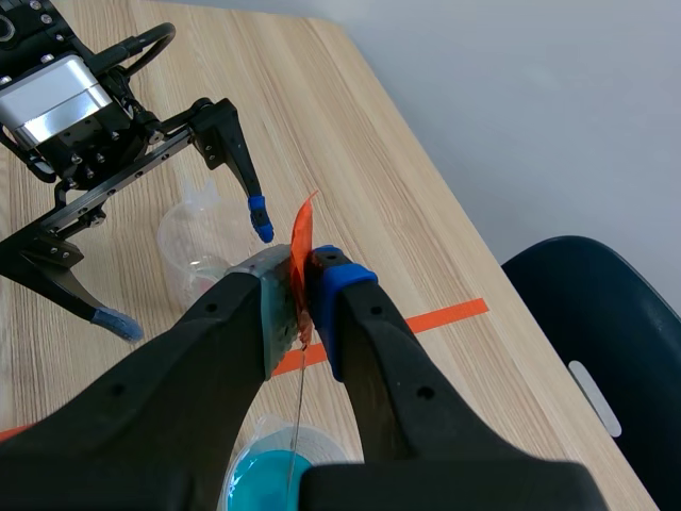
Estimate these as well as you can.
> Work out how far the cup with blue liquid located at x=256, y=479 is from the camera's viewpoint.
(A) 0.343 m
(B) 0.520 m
A
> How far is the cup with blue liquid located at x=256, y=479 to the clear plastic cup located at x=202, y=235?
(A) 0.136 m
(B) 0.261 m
B
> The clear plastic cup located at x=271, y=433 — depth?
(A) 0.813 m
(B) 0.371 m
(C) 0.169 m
B
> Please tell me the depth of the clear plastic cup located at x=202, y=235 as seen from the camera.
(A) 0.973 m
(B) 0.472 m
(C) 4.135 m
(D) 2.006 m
B
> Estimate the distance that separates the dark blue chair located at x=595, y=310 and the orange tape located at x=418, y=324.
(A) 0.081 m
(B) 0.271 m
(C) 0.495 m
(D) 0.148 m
B
